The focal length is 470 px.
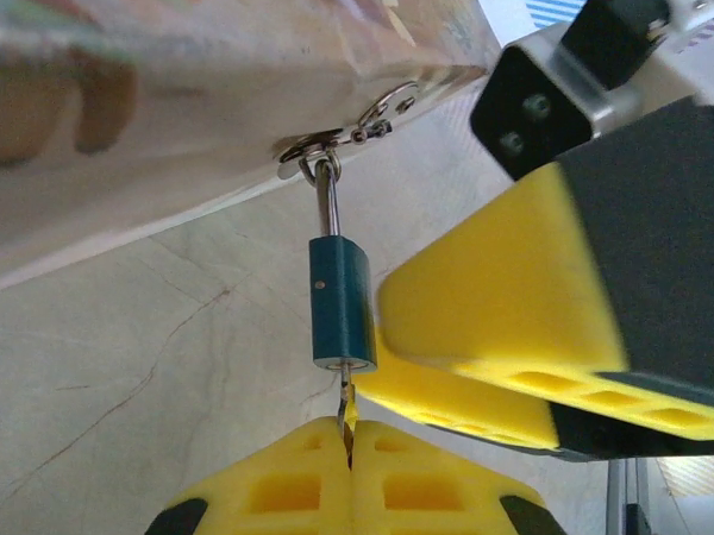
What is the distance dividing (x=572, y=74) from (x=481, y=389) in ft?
0.32

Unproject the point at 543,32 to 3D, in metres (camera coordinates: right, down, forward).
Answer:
(0.057, -0.072, 0.144)

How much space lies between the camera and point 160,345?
121mm

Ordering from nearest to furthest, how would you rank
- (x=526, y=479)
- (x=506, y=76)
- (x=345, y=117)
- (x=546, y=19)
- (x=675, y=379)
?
(x=675, y=379)
(x=345, y=117)
(x=506, y=76)
(x=526, y=479)
(x=546, y=19)

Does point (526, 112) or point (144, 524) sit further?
point (526, 112)

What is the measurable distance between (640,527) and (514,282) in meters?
0.46

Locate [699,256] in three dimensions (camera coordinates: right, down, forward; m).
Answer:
(0.051, -0.002, 0.070)

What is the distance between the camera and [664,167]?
7.6cm

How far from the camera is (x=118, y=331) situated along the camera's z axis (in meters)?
0.11

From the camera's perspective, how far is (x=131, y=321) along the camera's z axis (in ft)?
0.38

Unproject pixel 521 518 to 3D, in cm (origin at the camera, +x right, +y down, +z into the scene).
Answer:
(2.1, 3.2, 5.9)

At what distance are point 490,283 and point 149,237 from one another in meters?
0.10

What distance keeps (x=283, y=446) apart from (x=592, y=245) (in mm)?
59

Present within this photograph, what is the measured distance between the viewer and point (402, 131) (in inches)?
12.15

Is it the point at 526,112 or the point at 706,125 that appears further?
the point at 526,112

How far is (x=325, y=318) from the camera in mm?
86

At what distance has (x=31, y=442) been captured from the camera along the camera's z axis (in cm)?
9.2

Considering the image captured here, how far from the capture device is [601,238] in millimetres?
70

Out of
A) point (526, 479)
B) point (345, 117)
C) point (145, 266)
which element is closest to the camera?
point (345, 117)

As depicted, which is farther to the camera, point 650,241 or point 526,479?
point 526,479

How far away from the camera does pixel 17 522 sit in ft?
0.28

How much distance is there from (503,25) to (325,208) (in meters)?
0.60

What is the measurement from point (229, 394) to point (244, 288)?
35 millimetres
